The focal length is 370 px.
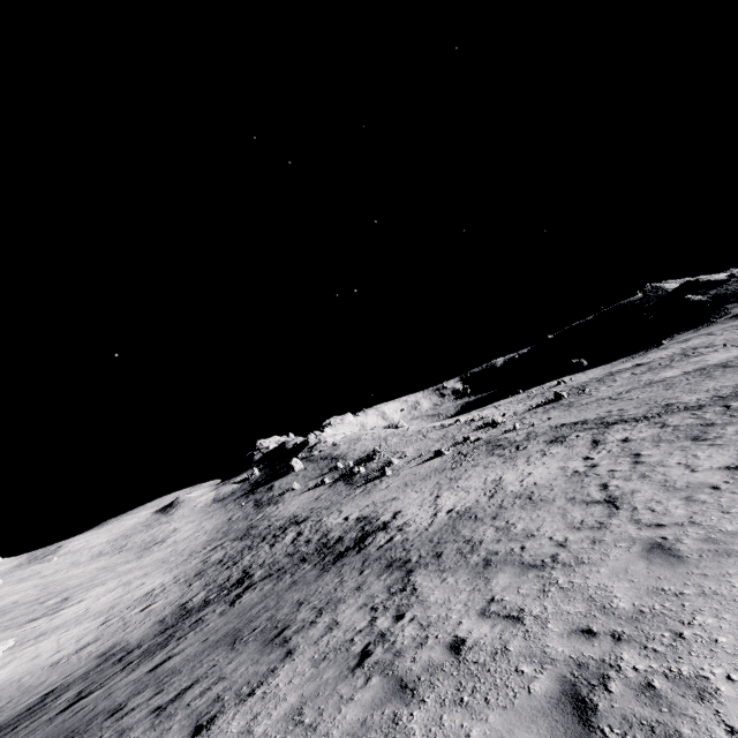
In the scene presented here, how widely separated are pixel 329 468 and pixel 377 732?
69553 millimetres

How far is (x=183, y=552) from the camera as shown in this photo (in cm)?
4925

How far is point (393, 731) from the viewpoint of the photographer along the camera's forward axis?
4.56 metres

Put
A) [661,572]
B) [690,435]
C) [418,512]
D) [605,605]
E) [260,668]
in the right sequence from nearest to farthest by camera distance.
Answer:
1. [605,605]
2. [661,572]
3. [260,668]
4. [690,435]
5. [418,512]

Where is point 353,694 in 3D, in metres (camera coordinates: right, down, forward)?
(-0.24, 5.03, 5.70)

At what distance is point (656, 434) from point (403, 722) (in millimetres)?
18065

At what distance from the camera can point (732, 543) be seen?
611cm

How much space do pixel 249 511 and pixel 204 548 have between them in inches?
681

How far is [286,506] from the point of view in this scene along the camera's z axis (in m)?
55.1

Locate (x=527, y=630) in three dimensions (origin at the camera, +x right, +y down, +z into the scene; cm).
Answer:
(246, 405, 571)

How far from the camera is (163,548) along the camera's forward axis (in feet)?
195

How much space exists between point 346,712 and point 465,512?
11755 millimetres

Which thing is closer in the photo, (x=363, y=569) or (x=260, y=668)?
(x=260, y=668)

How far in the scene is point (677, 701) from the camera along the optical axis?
3.57 m

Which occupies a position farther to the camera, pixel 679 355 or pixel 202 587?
pixel 679 355

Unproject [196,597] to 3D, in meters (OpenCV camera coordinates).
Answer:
(-10.98, 14.58, 23.50)

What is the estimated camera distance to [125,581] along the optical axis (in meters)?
40.9

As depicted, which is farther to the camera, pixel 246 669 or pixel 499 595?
pixel 246 669

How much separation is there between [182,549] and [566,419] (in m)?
53.1

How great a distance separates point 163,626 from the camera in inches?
764

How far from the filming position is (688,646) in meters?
4.22

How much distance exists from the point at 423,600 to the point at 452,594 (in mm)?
734

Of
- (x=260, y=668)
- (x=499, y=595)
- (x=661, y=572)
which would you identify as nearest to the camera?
(x=661, y=572)
